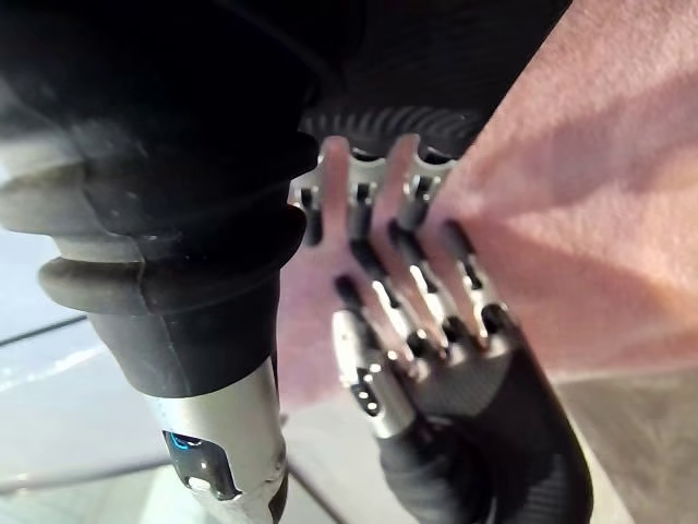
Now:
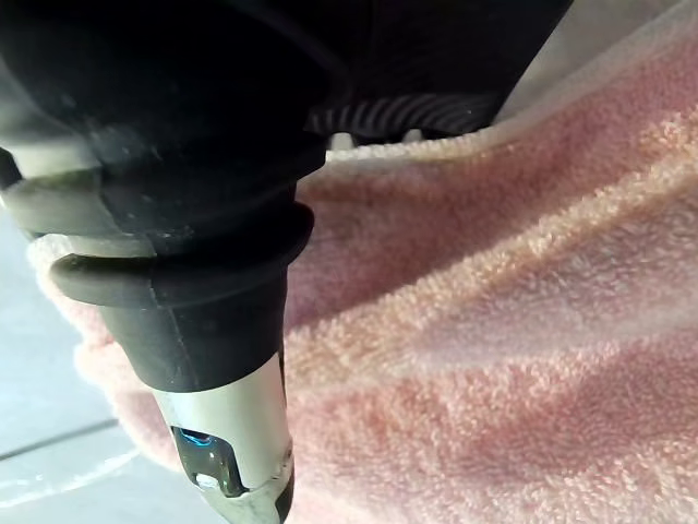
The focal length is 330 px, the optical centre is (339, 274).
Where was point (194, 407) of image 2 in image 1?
on the gripper
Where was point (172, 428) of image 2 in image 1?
on the gripper
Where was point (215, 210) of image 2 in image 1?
on the gripper
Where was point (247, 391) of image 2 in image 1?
on the gripper
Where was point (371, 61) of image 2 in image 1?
on the gripper
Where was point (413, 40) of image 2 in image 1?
on the gripper
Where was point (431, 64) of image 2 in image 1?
on the gripper
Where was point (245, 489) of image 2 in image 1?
on the gripper
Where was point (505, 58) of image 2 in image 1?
on the gripper
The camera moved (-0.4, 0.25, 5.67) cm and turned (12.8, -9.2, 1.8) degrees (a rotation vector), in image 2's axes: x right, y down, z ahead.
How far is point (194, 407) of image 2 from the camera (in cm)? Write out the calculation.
Same point in image 1: it moves with the camera, so can't triangulate
Depth ≈ 6.4 cm
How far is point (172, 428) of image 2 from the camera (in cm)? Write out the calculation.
Same point in image 1: it moves with the camera, so can't triangulate
Depth ≈ 7.0 cm
